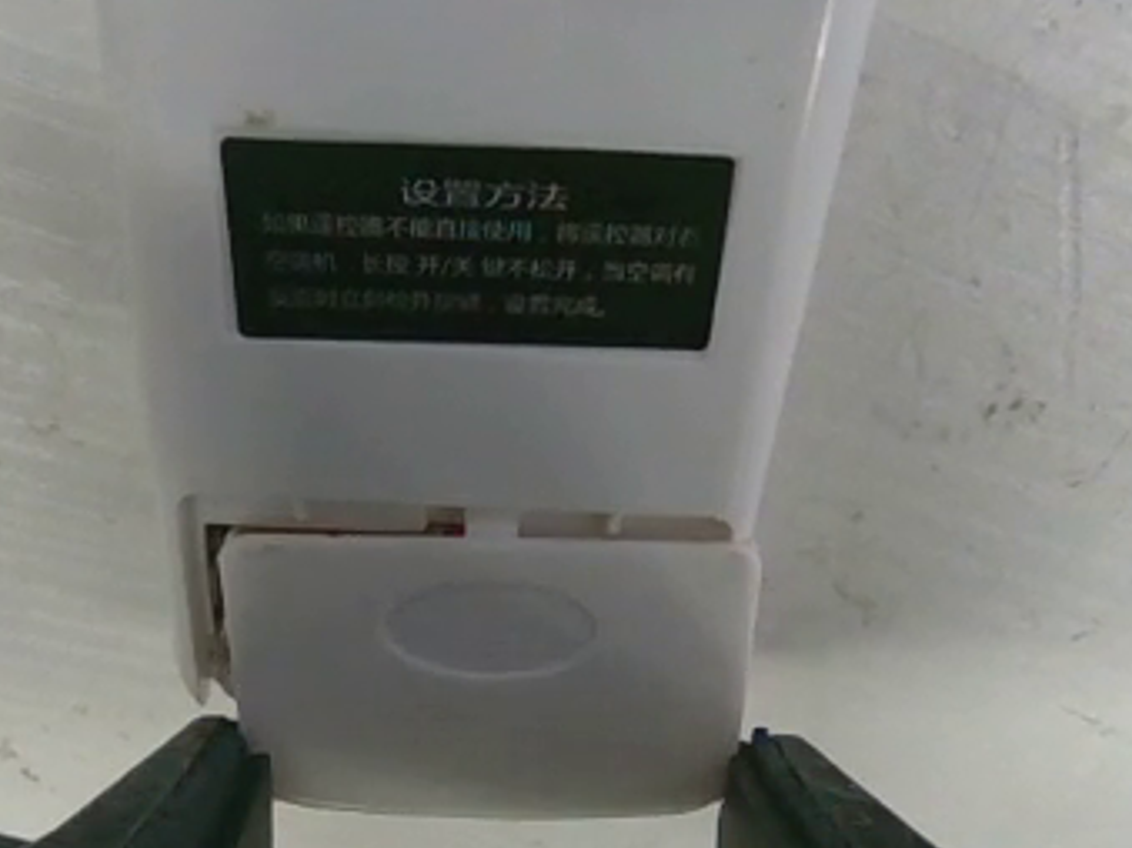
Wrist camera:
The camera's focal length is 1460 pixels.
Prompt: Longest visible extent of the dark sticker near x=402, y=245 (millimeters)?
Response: 37 millimeters

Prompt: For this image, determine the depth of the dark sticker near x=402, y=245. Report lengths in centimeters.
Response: 11.0 centimeters

